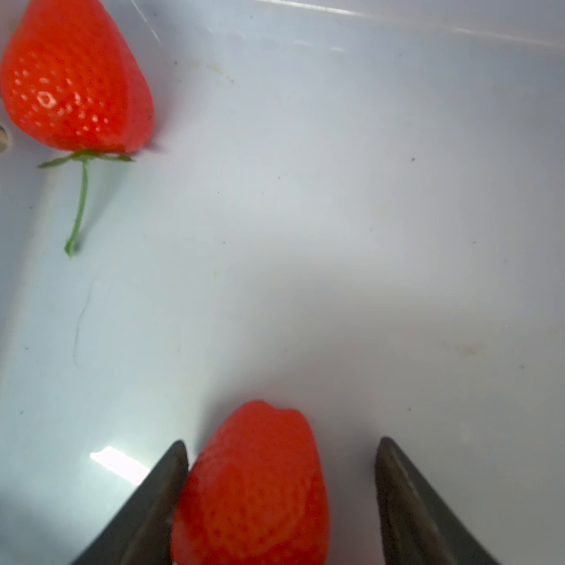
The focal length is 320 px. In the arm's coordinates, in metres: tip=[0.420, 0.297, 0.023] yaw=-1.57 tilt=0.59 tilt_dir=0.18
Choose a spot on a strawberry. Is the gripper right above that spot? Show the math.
Strawberry: at (251, 514)
Spot straight below the gripper: (286, 459)
Offset right in the picture ≈ -0.005 m
Offset up in the picture ≈ -0.002 m
Picture right, in the arm's axes = (cos(yaw), sin(yaw)) = (cos(-1.57), sin(-1.57)) = (0.001, -1.000)
Picture up, in the arm's axes = (-sin(yaw), cos(yaw)) = (1.000, 0.001)
Move = offset right × picture right + offset up × picture up = -0.005 × (0.001, -1.000) + (-0.002) × (1.000, 0.001) = (-0.002, 0.005) m
Goal = tip + move = (0.420, 0.297) + (-0.002, 0.005) = (0.418, 0.302) m
Distance to move = √((-0.002)² + 0.005²) = 0.005 m
Lined up (within 0.02 m)? 0.005 < 0.02, so yes
